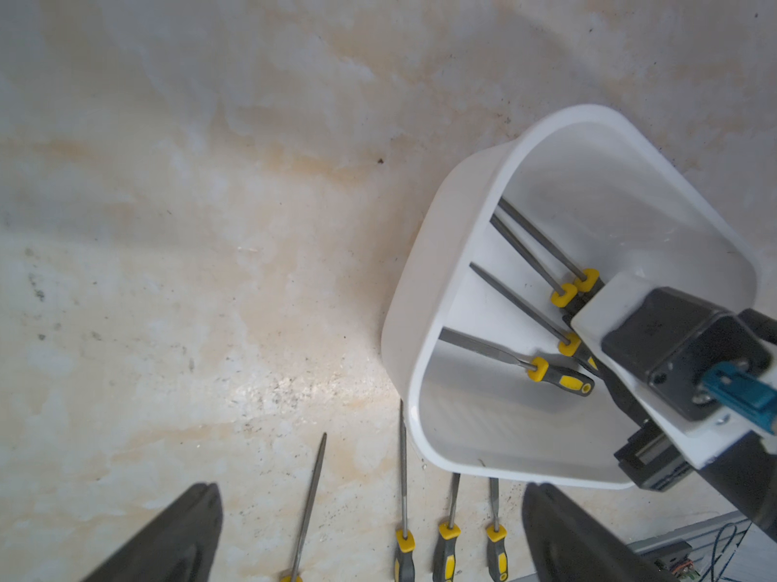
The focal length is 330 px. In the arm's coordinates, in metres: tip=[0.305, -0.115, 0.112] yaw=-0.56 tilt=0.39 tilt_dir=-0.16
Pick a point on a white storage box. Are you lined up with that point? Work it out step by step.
White storage box: at (582, 174)
Where the gripper would land: (296, 344)
Error right in the image ≈ 0.154 m
Error up in the image ≈ 0.085 m
Image right, in the arm's axes = (cos(yaw), sin(yaw)) = (cos(-0.56), sin(-0.56)) = (0.847, -0.531)
Image up, in the arm's axes = (-sin(yaw), cos(yaw)) = (0.531, 0.847)
Move = error right × image right + error up × image up = 0.154 × (0.847, -0.531) + 0.085 × (0.531, 0.847) = (0.176, -0.010) m
Target = tip + move = (0.305, -0.115) + (0.176, -0.010) = (0.481, -0.125) m
Distance to move = √(0.176² + (-0.010)²) = 0.176 m
Lined up (within 0.02 m)? 0.176 ≥ 0.02, so no
